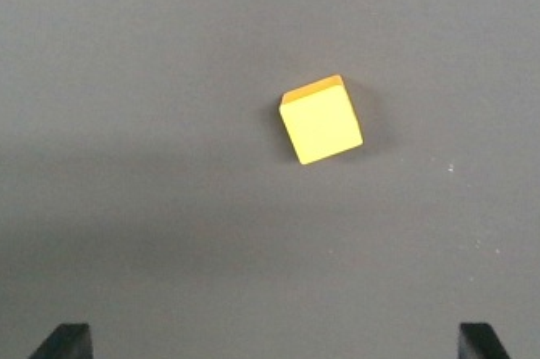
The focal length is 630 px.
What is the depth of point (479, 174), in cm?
53.0
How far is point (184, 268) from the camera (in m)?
0.557
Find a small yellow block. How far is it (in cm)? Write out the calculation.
Location: (319, 118)
Opposite edges: (307, 86), (333, 154)
Size in pixels = sqrt((333 - 307)^2 + (154 - 86)^2) = 73 px
Physical size: about 5.6 cm
Distance from the camera = focal length * physical size / size in pixels = 630 * 5.6 / 73 = 48.3 cm
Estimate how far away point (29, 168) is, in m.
0.537
